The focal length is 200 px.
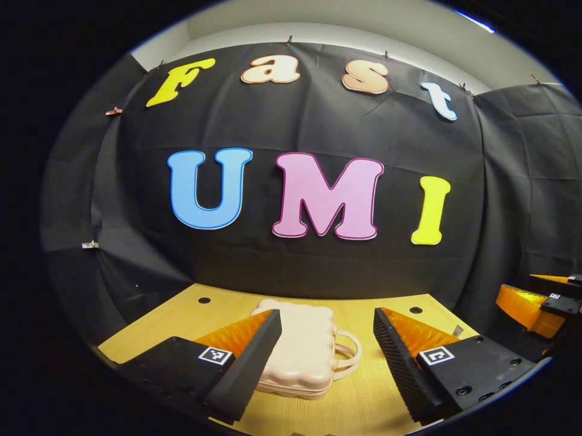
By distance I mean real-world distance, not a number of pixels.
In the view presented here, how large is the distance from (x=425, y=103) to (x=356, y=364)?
108.8 centimetres

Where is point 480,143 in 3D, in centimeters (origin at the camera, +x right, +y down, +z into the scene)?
(91.0, -44.5, 54.4)

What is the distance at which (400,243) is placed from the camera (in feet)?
2.067

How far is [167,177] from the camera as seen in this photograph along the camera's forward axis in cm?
65.6

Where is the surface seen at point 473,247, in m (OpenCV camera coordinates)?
(0.821, 0.158, 0.586)

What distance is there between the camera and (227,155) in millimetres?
634

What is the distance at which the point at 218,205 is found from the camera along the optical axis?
2.145ft

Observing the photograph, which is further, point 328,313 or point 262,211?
point 262,211

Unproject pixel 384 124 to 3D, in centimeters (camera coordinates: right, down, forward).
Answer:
(33.2, -41.0, 59.3)

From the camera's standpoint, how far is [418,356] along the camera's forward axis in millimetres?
53

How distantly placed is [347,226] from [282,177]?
28.7cm

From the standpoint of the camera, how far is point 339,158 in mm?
612

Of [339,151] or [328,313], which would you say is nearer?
[328,313]

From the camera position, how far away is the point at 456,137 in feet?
1.848

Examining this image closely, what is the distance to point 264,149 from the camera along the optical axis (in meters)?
0.631

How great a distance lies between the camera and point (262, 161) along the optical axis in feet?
2.087

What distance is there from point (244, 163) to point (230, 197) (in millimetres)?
138

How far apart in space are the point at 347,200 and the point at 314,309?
1.294 ft

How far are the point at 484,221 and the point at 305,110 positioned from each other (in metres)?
0.964

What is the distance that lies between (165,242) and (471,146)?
4.968ft

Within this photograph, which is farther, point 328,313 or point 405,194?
point 405,194
